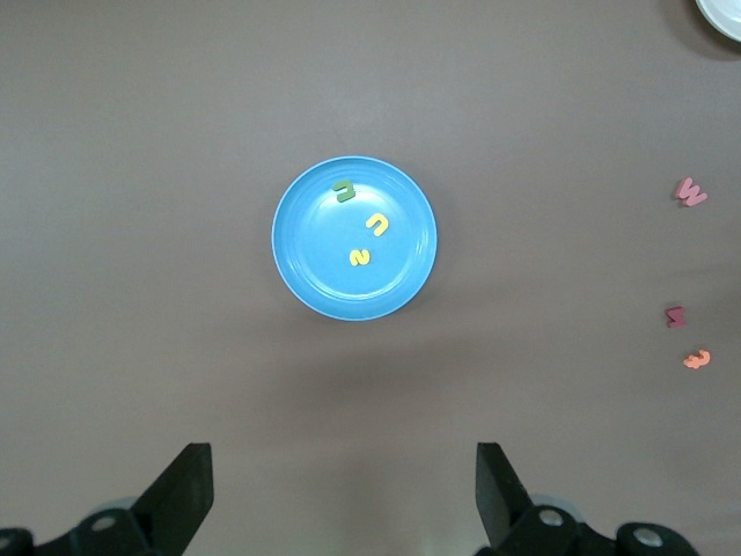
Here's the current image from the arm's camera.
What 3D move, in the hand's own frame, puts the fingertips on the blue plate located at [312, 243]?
2.6 inches left; 3.0 inches up; 15.7 inches forward
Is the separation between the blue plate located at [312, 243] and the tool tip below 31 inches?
yes
